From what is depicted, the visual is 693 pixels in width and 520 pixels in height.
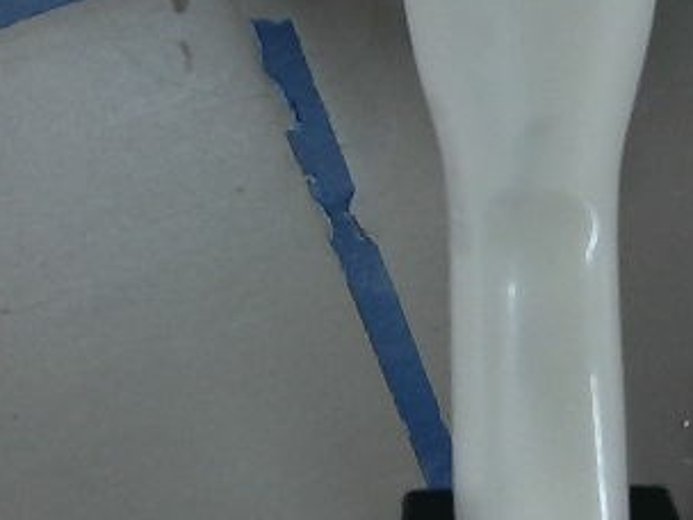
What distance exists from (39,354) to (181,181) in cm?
5.6

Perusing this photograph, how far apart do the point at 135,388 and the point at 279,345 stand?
0.120ft

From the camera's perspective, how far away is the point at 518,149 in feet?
0.461

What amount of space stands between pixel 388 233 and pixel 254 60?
0.053 meters

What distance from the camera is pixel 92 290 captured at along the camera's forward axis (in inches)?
10.19

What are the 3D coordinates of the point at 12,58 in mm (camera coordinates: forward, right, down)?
(235, -72, -44)

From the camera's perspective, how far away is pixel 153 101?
0.240 meters

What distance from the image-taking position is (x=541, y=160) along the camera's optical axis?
0.140 meters

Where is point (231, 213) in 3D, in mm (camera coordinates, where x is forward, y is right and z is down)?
(253, -27, -11)

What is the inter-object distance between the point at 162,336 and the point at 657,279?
0.124m

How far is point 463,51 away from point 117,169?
124 millimetres

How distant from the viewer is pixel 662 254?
0.264 meters

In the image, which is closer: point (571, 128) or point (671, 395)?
point (571, 128)

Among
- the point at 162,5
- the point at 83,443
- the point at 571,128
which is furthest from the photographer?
the point at 83,443

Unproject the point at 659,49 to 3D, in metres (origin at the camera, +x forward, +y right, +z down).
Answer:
(0.241, 0.074, -0.049)

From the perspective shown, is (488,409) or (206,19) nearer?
(488,409)

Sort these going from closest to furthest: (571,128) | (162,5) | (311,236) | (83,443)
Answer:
(571,128)
(162,5)
(311,236)
(83,443)

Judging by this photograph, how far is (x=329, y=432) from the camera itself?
280 mm

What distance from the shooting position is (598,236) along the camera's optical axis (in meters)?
0.141

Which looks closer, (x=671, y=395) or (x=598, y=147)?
(x=598, y=147)

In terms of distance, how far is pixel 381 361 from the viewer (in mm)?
272

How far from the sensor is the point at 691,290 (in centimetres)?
26.9

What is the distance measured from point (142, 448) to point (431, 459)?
74 mm
